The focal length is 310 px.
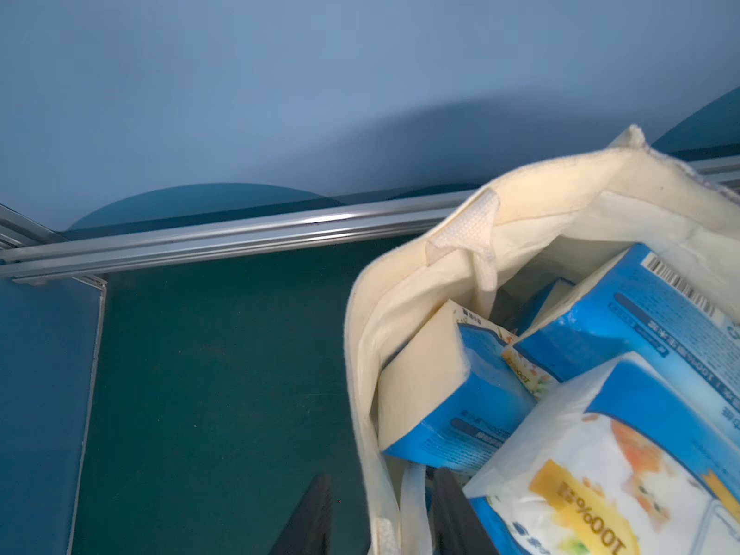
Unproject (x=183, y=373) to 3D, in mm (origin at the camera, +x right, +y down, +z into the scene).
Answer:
(-240, 116, 406)

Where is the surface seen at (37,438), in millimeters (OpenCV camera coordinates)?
(-390, 177, 370)

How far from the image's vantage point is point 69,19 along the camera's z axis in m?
0.212

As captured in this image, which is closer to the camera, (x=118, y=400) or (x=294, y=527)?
(x=294, y=527)

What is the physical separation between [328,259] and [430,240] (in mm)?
303

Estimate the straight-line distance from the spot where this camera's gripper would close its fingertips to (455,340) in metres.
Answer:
0.087

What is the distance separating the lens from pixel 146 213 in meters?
0.414

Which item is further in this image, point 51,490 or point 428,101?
point 51,490

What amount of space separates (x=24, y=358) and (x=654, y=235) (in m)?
0.610

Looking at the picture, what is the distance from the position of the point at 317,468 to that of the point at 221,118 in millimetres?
362

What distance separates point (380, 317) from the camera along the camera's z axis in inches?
6.38

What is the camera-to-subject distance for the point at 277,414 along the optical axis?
381 millimetres

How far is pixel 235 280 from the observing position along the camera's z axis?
0.436 meters

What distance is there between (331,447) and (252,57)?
0.371m

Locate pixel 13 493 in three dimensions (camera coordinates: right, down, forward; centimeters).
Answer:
(-38.8, 22.0, 34.2)

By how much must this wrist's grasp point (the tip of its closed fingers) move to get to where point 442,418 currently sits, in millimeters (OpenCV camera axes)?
(34, 15, 62)

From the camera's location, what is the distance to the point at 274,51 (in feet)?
0.806

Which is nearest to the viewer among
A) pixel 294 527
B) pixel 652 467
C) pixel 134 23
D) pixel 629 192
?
pixel 294 527

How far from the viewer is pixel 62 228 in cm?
41.3

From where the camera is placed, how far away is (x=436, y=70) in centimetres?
27.0

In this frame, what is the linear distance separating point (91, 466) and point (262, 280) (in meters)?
0.290

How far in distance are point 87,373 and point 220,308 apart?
0.191 meters

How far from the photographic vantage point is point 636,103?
1.028 feet

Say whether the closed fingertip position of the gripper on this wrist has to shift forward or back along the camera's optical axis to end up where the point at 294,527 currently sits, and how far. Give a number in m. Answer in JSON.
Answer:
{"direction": "back", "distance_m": 0.025}

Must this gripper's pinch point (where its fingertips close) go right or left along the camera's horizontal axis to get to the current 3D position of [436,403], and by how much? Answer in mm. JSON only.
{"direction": "right", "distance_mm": 31}

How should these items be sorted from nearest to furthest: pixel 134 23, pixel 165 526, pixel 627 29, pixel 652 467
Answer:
1. pixel 652 467
2. pixel 134 23
3. pixel 627 29
4. pixel 165 526

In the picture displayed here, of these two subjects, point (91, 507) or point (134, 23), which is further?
point (91, 507)
